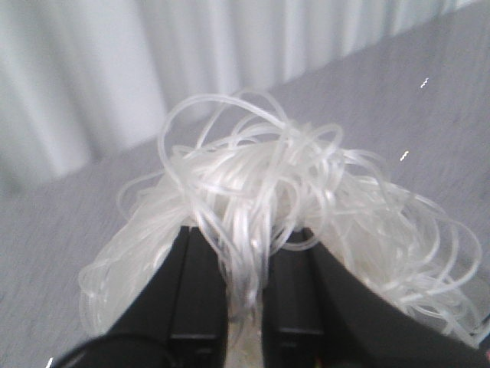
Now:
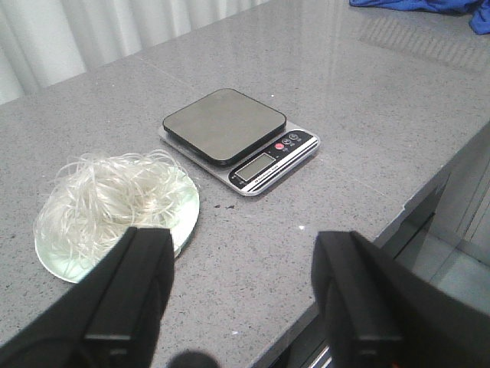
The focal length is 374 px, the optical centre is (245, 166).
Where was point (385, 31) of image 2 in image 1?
out of view
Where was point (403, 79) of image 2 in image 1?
out of view
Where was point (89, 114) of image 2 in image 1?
hidden
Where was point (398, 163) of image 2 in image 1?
out of view
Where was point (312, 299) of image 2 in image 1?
out of view
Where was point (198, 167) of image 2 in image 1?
out of view
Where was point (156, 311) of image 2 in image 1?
on the gripper
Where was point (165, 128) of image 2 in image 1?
hidden
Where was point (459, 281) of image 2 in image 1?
out of view
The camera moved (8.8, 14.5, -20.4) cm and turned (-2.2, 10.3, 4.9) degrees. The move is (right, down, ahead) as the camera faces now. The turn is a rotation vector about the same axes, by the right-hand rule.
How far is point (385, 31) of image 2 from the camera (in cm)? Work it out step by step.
Same point in image 1: out of view, so can't triangulate
Estimated depth ≈ 81.4 cm
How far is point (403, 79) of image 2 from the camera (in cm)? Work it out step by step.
Same point in image 1: out of view, so can't triangulate
Estimated depth ≈ 65.9 cm
